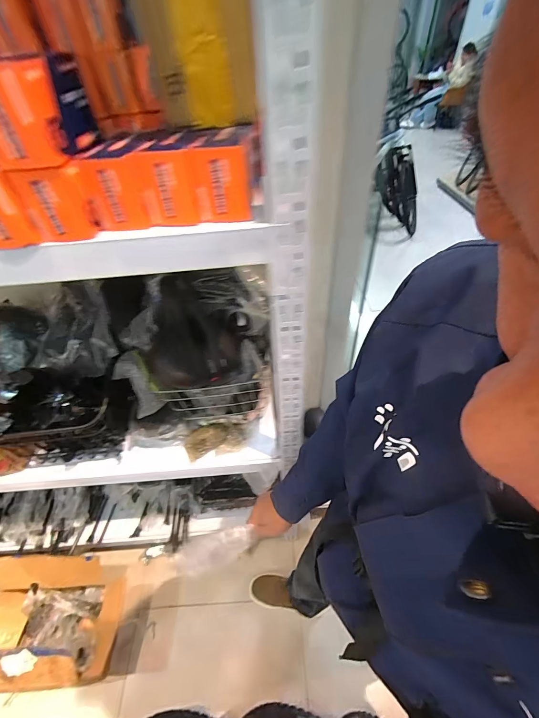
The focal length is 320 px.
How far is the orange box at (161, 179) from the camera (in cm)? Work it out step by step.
Opposite edges: (156, 133), (175, 226)
True size ≈ 11.0 cm
Size in the image = √((175 - 156)² + (226 - 133)²) = 95 px
Depth = focal length · true size / size in the image = 320 · 11.0 / 95 = 37.1 cm
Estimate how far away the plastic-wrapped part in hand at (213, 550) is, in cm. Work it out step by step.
Opposite edges: (172, 566), (254, 535)
True size ≈ 17.2 cm
Size in the image = √((254 - 172)² + (566 - 535)²) = 88 px
Depth = focal length · true size / size in the image = 320 · 17.2 / 88 = 62.5 cm
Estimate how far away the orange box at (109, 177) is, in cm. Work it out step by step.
Opposite edges: (106, 141), (122, 231)
True size ≈ 10.6 cm
Size in the image = √((122 - 106)² + (231 - 141)²) = 91 px
Depth = focal length · true size / size in the image = 320 · 10.6 / 91 = 37.3 cm
